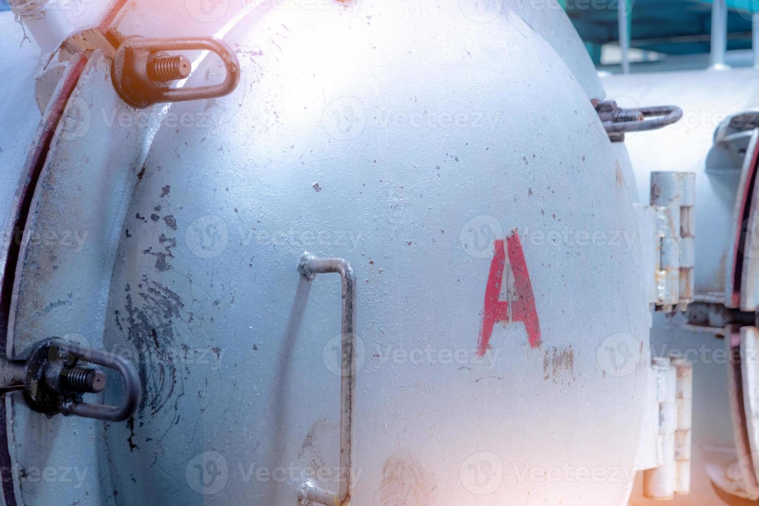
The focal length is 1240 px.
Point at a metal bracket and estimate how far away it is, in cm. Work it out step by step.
Location: (154, 72)
Endpoints: (111, 72), (239, 67)
Size in pixels = √((239 - 111)² + (72 - 67)²) = 128 px
Actual size ≈ 12.0 cm
Distance = focal length × actual size / size in pixels = 1240 × 12.0 / 128 = 116.2 cm
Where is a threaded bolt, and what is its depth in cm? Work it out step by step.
Location: (82, 379)
Endpoints: (61, 377), (105, 381)
Size in pixels = √((105 - 61)² + (381 - 377)²) = 44 px
Actual size ≈ 4.0 cm
Distance = focal length × actual size / size in pixels = 1240 × 4.0 / 44 = 112.7 cm
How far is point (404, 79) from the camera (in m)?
1.359
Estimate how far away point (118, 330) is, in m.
1.196
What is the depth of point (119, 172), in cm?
119.4
